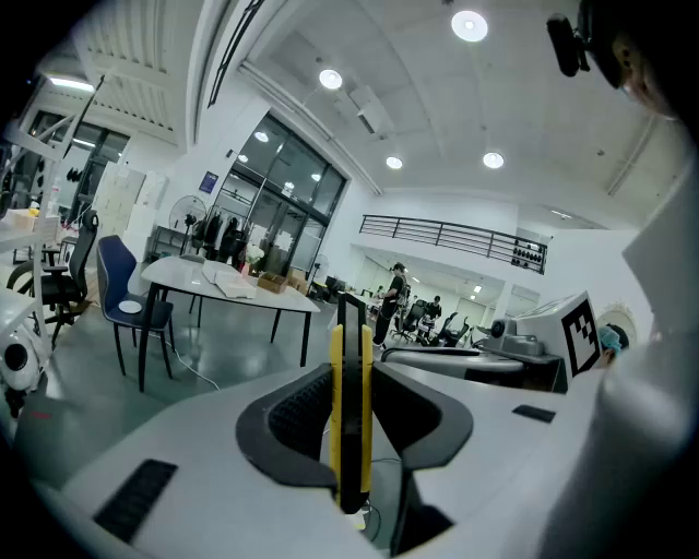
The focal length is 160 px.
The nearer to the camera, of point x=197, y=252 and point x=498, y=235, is point x=197, y=252.
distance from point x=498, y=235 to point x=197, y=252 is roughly 24 feet
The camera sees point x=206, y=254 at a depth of 10 feet.
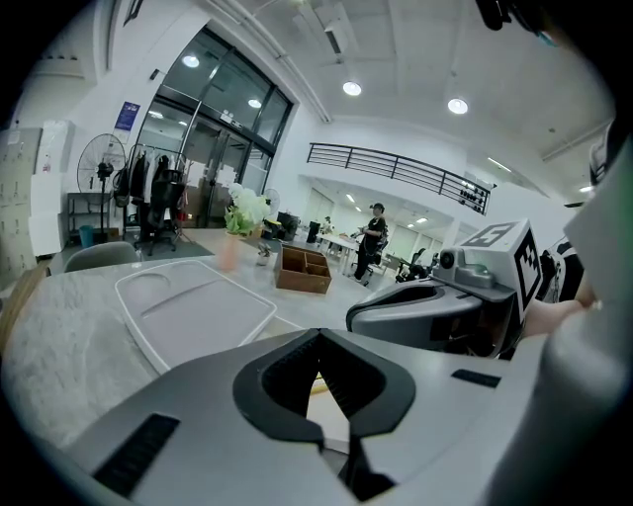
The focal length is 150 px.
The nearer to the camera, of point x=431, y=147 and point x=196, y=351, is point x=196, y=351.
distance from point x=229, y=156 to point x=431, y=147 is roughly 18 feet
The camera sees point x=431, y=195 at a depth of 11 feet.
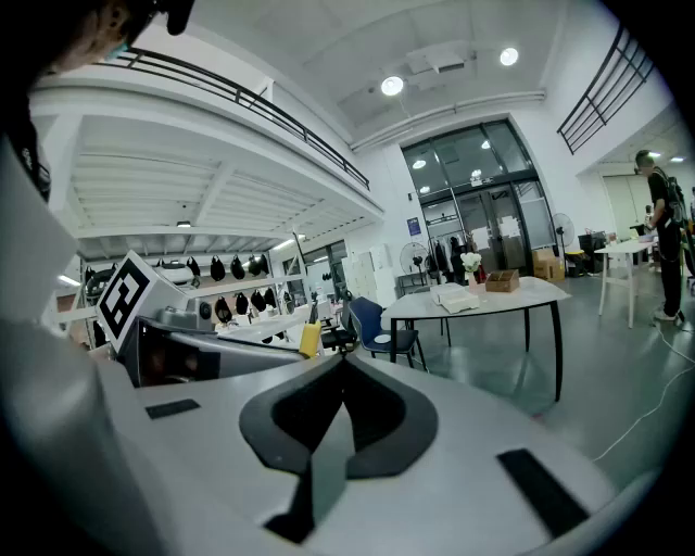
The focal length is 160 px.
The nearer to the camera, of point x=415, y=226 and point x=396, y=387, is point x=396, y=387.
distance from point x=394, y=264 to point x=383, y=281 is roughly 2 feet
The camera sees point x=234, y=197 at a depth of 7 feet.
